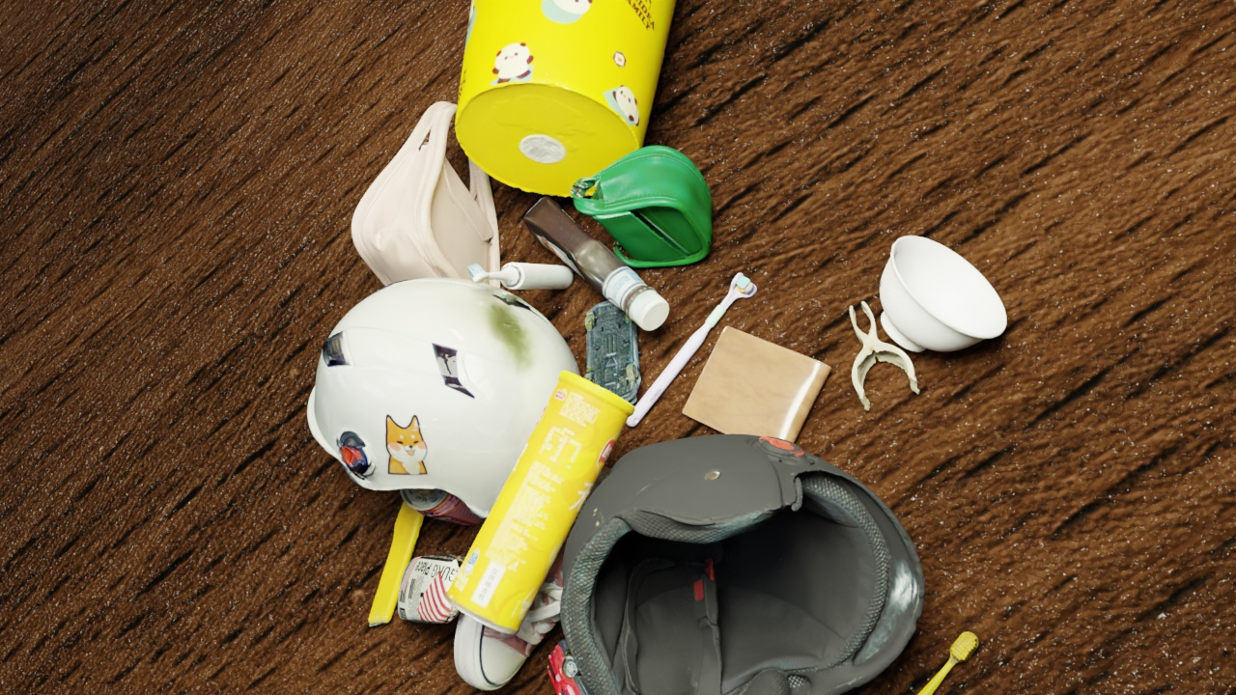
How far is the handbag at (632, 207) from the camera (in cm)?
88.8
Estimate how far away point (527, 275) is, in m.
0.855
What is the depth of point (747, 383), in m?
0.839
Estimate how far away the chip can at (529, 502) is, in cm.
74.3
